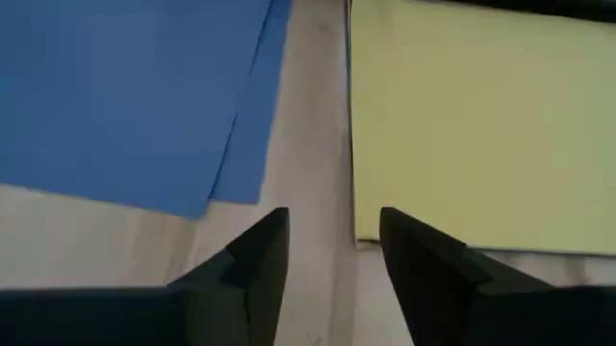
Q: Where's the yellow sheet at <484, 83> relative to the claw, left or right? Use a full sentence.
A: Relative to the gripper, the yellow sheet at <484, 83> is on the right.
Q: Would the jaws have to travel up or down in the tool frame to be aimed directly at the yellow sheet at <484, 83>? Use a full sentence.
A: For pointing at the yellow sheet at <484, 83>, the required vertical shift in the gripper's frame is up.
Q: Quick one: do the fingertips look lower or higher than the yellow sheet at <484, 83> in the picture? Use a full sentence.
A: In the picture, the fingertips appear lower than the yellow sheet at <484, 83>.
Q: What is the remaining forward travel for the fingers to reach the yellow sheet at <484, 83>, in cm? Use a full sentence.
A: The fingertips would come level with the yellow sheet at <484, 83> after a forward move of 18.6 cm.
